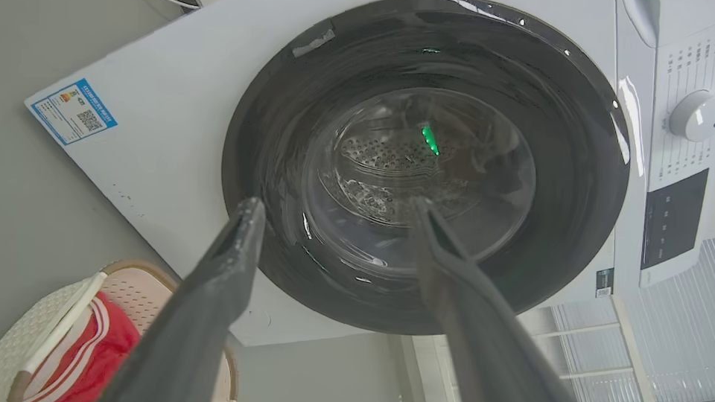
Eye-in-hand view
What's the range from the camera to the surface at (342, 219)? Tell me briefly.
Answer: About 55 centimeters from the camera.
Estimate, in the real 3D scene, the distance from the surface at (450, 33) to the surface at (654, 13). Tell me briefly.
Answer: Approximately 21 centimeters.
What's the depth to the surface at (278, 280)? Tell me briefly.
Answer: Around 56 centimeters.
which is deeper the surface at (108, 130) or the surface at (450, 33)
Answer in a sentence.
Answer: The surface at (108, 130), it's more distant.
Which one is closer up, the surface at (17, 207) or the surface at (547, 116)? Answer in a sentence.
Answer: That would be the surface at (547, 116).
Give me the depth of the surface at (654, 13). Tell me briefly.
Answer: Somewhere near 35 centimeters.
